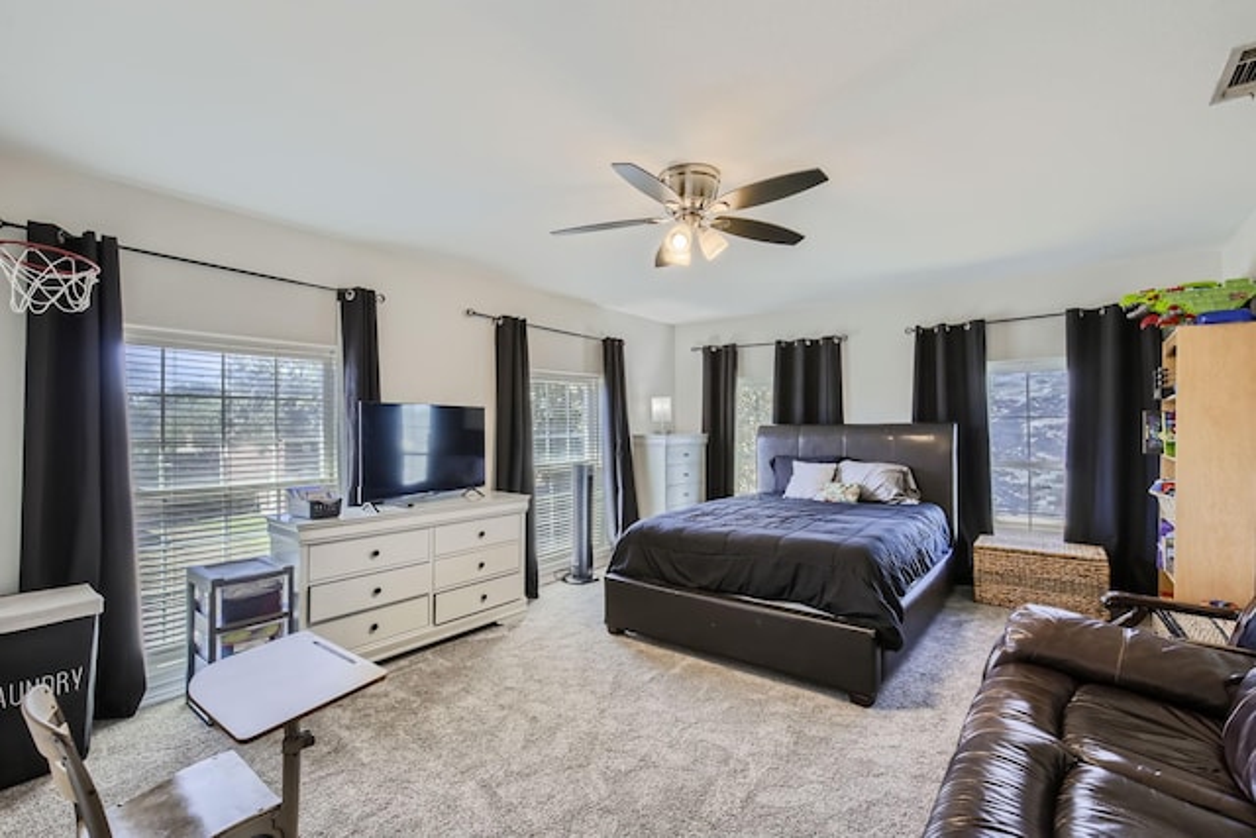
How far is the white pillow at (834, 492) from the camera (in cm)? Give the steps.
Endpoints: (816, 493), (860, 495)
Real size ≈ 34.3 cm
Apparent size = √((860 - 816)² + (495 - 493)²) = 44 px
Focal length ≈ 570 px
Depth = focal length · real size / apparent size = 570 · 34.3 / 44 = 444.3 cm
